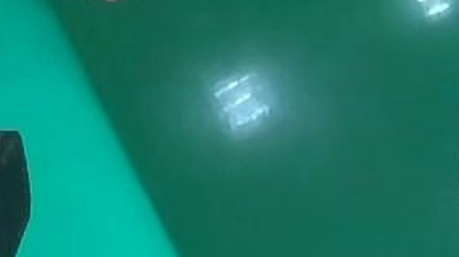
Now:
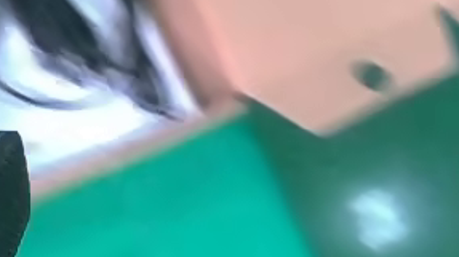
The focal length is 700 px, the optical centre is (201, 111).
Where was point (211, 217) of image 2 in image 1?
out of view
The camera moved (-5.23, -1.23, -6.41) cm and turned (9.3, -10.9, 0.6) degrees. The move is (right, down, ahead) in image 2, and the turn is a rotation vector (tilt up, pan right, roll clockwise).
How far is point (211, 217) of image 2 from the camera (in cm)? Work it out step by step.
In image 1: out of view, so can't triangulate
Depth by eye ≈ 47.4 cm
